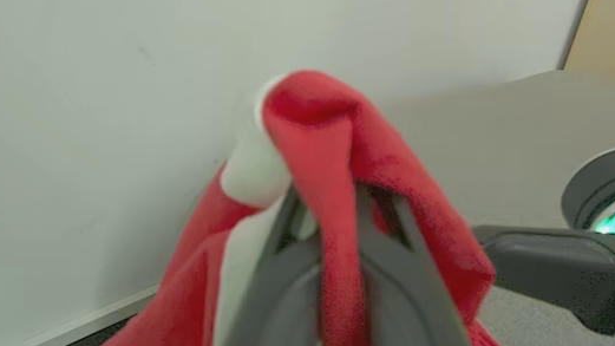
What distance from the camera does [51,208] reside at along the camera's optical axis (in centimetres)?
64.3

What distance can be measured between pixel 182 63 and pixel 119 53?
82 millimetres

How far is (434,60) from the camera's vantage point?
3.537ft

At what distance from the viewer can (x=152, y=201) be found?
0.742m

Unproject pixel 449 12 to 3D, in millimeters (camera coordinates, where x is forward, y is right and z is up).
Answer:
(1044, 266, 299)

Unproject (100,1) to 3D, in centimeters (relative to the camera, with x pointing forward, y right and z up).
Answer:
(57.9, -21.0, 17.5)

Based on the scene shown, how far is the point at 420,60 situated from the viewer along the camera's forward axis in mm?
1048

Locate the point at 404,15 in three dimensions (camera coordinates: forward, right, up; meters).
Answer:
(0.954, 0.165, 0.266)

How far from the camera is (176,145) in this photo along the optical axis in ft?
2.397

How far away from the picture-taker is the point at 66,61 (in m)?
0.582

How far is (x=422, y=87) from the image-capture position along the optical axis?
1086 millimetres

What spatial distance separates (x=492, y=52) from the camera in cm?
123.0

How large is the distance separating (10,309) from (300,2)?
515mm

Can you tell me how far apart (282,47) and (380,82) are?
0.253 meters

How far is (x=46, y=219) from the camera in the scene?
645 millimetres
